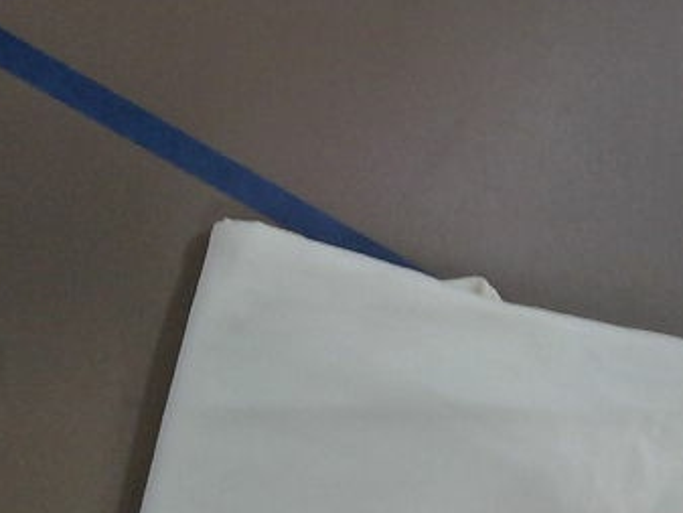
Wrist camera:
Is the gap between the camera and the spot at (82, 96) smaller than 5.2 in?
no

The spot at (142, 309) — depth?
approximately 255 mm

